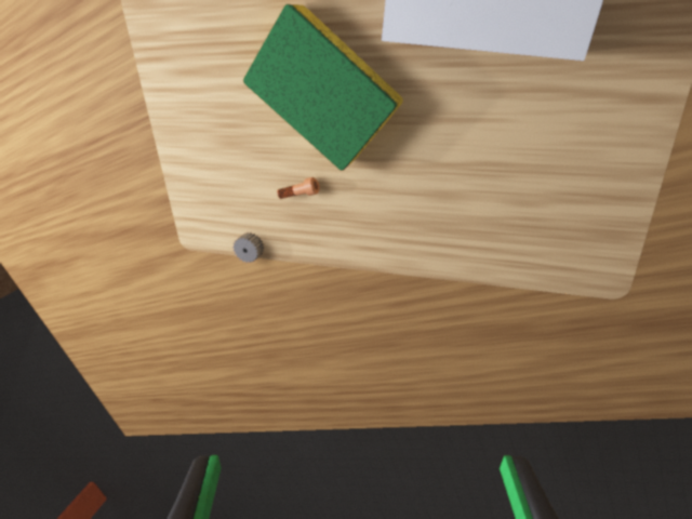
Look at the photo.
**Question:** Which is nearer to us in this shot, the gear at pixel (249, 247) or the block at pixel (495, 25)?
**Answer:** the block

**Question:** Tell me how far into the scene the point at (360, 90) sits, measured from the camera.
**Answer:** ~31.7 centimeters

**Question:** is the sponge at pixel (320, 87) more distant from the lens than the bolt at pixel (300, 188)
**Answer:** no

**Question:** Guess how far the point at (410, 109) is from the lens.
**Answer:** ~34.1 centimeters

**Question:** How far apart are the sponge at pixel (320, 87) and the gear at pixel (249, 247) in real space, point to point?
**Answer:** ~17.5 centimeters

